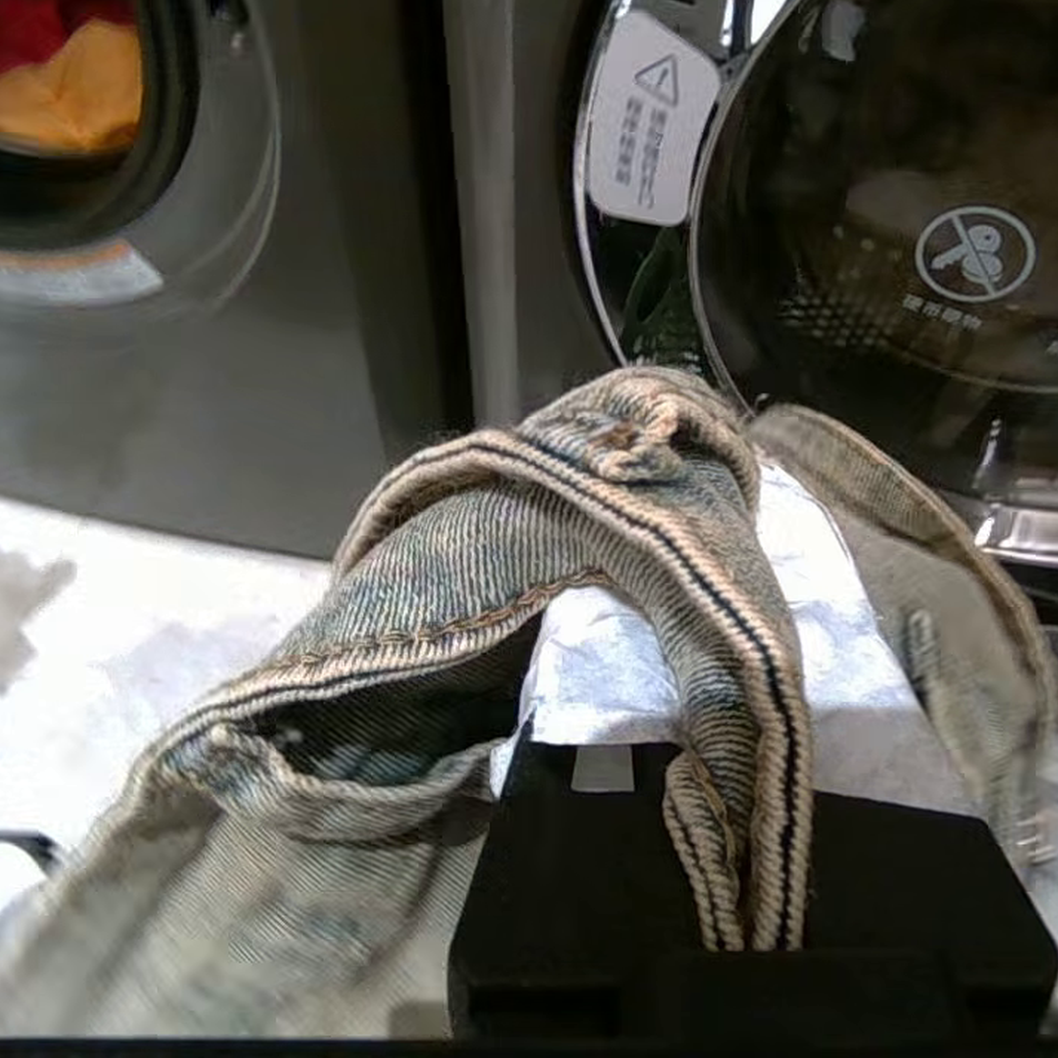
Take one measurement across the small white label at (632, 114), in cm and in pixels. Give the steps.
Physical size ≈ 5.2 cm
Edge pixels: (589, 104), (702, 132)
Size in the image = √((702 - 589)² + (132 - 104)²) = 116 px
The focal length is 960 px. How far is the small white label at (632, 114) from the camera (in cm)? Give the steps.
Distance from the camera = focal length × physical size / size in the image = 960 × 5.2 / 116 = 43.0 cm
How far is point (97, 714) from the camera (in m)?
0.854
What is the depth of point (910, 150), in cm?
41.1
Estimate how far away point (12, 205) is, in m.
0.667
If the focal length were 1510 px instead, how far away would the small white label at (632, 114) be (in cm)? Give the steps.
Distance from the camera = focal length × physical size / size in the image = 1510 × 5.2 / 116 = 67.7 cm
